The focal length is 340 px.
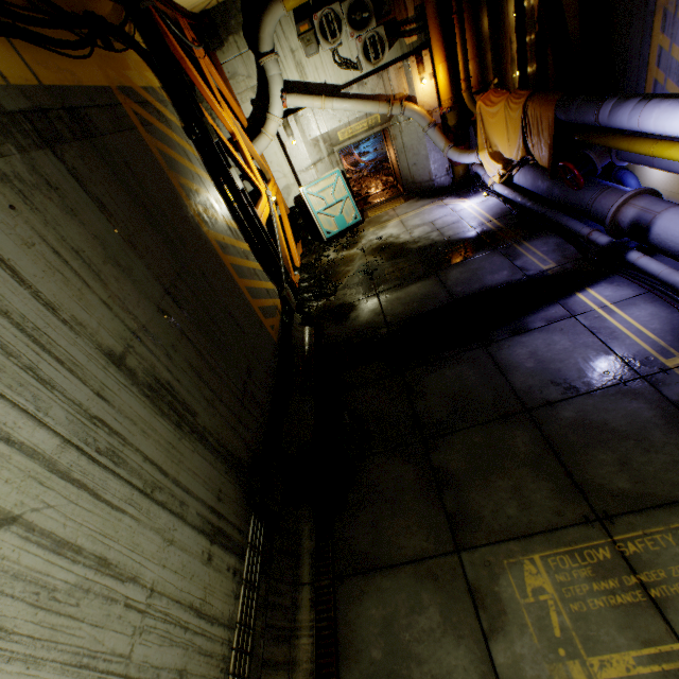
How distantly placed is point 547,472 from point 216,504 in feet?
12.5

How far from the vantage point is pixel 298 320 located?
8.64 metres

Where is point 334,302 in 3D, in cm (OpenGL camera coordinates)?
(-13, 98, -908)

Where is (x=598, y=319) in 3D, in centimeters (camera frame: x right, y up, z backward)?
(418, 32, -546)

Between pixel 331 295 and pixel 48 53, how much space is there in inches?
266

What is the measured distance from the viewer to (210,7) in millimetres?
9586

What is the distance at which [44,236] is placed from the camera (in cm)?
268

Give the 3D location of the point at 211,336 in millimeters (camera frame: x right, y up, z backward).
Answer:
(-1712, 36, -4547)

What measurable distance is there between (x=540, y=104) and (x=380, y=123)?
18.5ft

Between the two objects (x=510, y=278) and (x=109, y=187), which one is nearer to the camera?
(x=109, y=187)

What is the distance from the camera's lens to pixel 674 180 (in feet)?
21.2

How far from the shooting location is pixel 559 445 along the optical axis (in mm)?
4262

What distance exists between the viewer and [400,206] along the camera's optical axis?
12.7 m

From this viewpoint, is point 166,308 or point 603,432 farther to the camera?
point 603,432

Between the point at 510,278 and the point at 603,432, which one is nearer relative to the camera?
the point at 603,432

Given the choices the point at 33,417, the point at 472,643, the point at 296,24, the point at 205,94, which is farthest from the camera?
the point at 296,24

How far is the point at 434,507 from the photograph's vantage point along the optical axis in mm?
4258

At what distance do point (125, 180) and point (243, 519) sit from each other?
412 centimetres

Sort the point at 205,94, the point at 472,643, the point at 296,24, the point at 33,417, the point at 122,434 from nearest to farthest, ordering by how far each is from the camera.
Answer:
the point at 33,417 → the point at 122,434 → the point at 472,643 → the point at 205,94 → the point at 296,24

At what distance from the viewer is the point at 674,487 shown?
3527 millimetres

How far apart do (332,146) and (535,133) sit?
662 cm

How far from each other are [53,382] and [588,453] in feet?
17.6

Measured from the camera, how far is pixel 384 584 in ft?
12.6
